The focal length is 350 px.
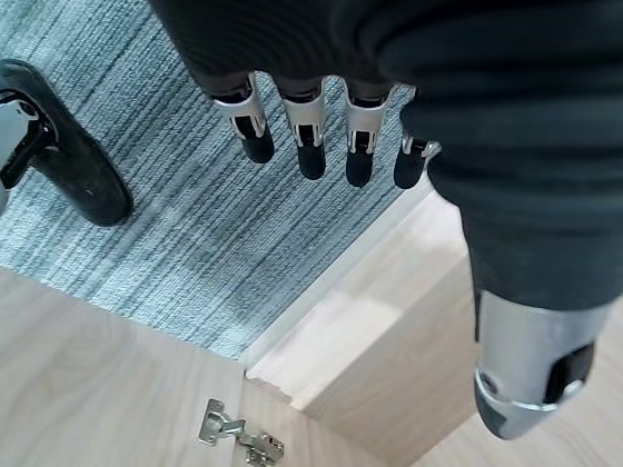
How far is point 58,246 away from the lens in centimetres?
45.7

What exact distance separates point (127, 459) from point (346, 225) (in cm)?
32.8

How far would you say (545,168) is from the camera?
0.151ft

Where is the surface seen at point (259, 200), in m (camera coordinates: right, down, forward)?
(-0.066, -0.041, 0.456)

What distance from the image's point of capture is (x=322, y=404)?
17.54 inches

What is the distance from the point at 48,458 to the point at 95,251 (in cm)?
26.8

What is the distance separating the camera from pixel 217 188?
1.485 ft

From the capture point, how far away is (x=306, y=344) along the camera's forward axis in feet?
1.364

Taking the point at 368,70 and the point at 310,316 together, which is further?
the point at 310,316

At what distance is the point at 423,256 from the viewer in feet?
1.283

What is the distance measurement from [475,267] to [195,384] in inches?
15.39

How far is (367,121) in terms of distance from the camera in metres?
0.157

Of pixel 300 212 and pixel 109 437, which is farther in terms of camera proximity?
pixel 300 212

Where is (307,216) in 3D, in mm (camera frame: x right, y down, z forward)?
(-5, -22, 456)

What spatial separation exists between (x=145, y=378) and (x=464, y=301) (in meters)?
0.368

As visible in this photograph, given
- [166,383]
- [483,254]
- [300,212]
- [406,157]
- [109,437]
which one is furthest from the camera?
[300,212]

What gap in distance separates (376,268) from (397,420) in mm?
246

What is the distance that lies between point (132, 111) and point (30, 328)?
252 millimetres

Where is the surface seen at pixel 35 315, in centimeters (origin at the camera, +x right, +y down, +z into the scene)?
(-26.9, 8.1, 35.1)

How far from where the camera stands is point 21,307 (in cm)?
35.2

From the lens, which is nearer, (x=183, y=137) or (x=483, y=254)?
(x=483, y=254)

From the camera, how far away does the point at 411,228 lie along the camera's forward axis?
386 millimetres

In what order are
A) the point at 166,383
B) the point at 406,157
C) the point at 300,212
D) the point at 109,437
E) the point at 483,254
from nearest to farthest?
the point at 483,254
the point at 406,157
the point at 109,437
the point at 166,383
the point at 300,212
